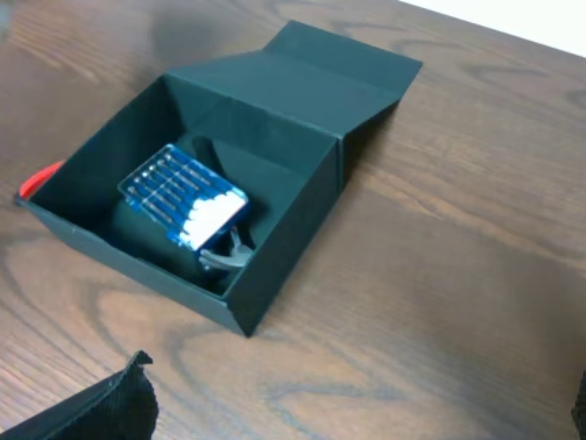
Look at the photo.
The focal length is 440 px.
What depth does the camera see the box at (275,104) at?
0.427 meters.
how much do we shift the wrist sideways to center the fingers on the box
0.085 meters to the left.
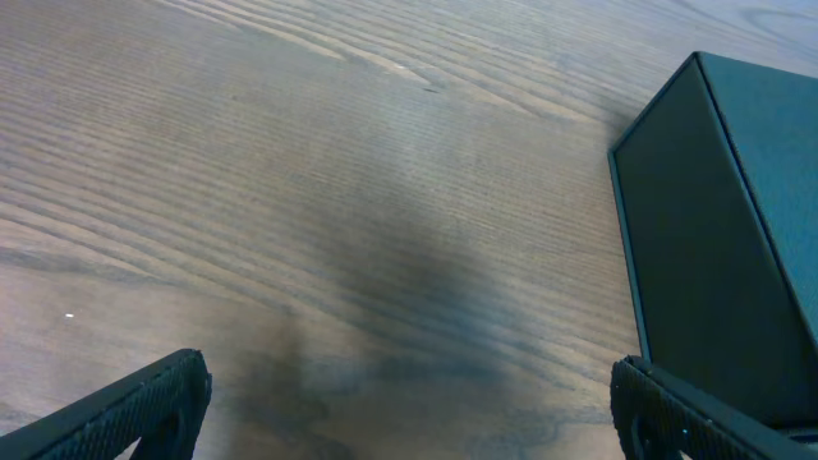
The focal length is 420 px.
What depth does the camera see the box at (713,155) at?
0.186 meters.
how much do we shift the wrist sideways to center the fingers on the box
0.137 meters to the right.
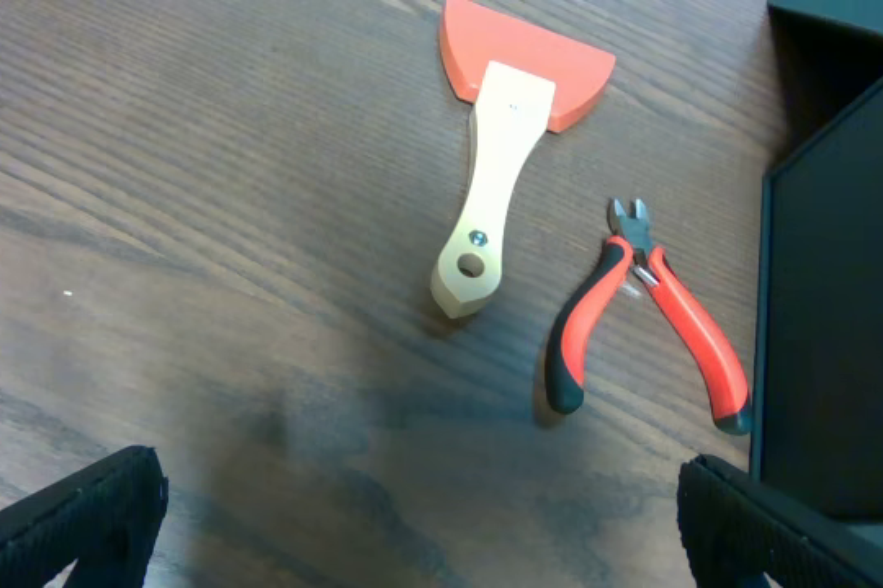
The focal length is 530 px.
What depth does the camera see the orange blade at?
0.264 meters.
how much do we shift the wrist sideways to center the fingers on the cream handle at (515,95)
0.042 meters to the right.
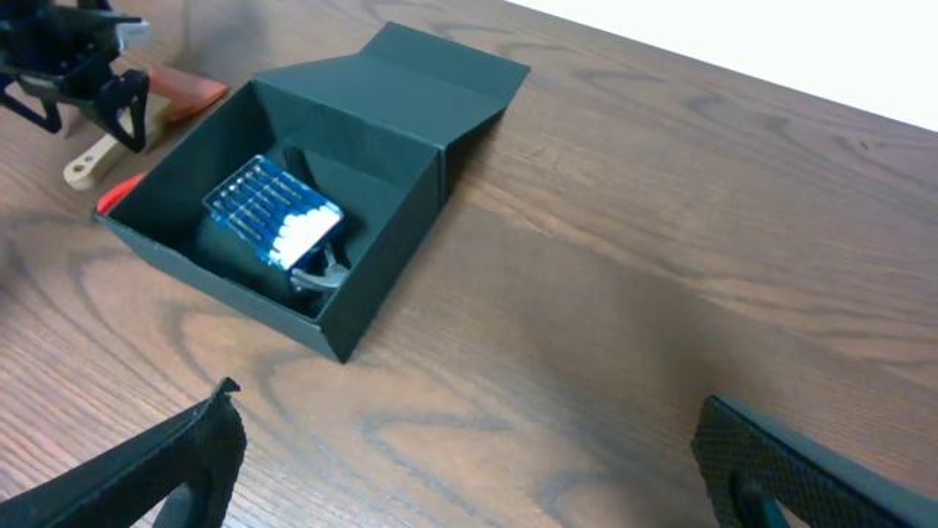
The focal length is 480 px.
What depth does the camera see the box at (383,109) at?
0.441 meters.
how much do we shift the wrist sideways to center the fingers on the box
0.078 meters to the left.
